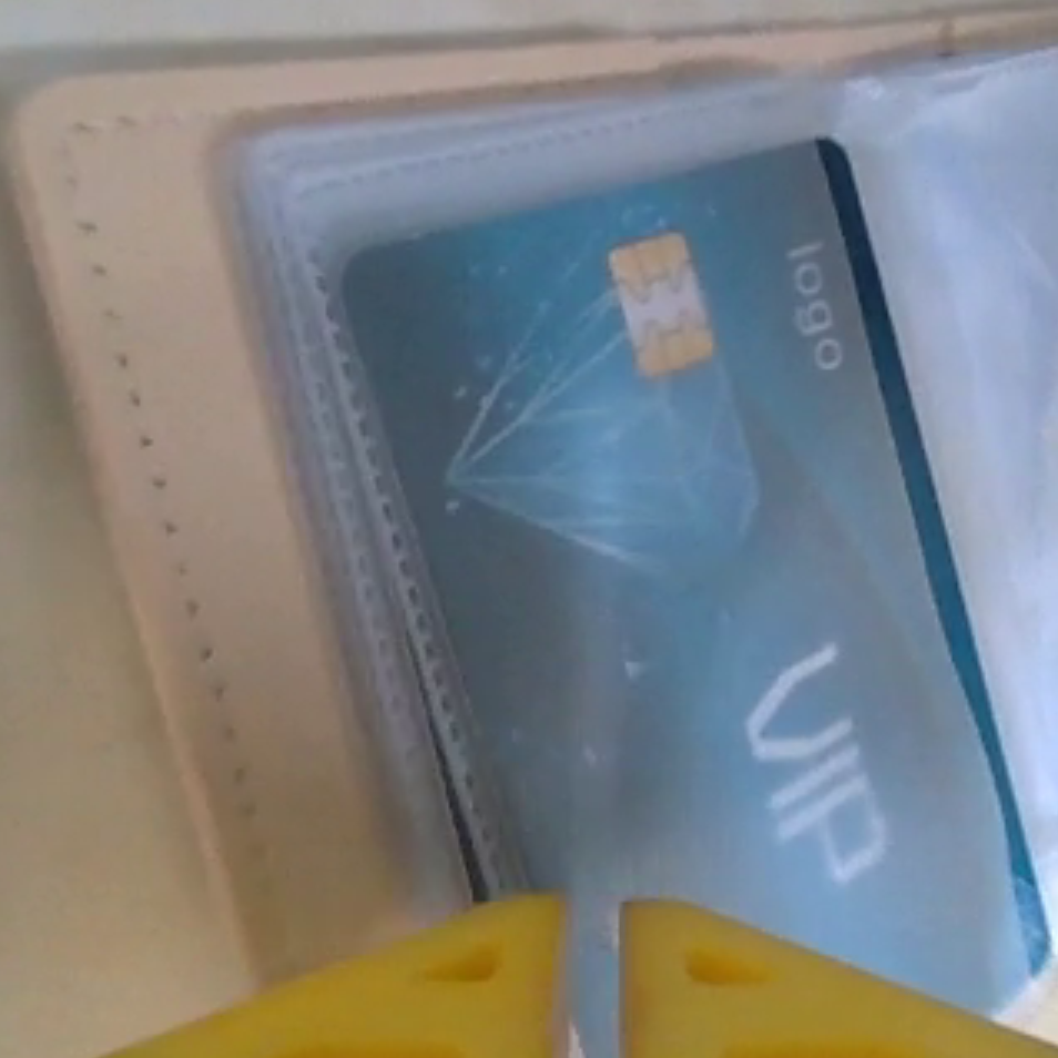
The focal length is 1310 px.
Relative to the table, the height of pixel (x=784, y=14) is 0 cm.
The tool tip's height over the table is 2 cm.
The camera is 10 cm above the table.
